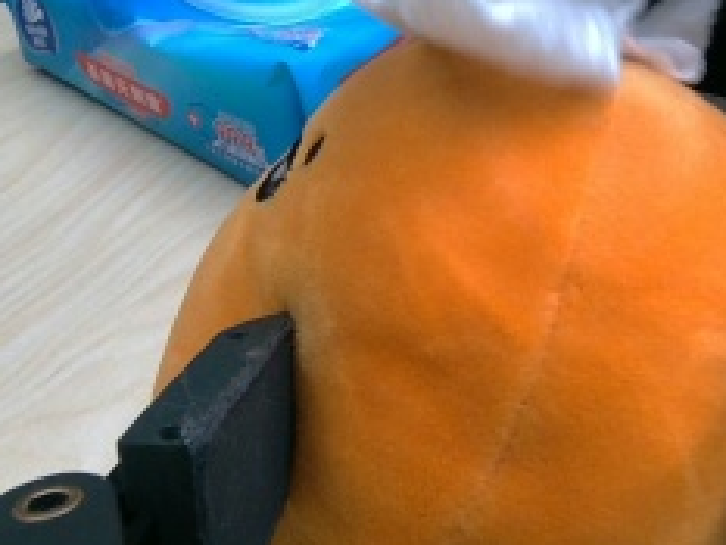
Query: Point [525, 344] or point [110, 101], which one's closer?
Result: point [525, 344]
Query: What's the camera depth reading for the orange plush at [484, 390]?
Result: 0.073 m
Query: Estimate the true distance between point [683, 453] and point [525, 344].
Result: 0.022 m
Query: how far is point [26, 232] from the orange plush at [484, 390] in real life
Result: 0.242 m
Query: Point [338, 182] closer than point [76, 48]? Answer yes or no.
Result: yes
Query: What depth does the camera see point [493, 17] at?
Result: 0.077 m
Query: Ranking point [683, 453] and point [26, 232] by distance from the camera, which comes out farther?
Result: point [26, 232]
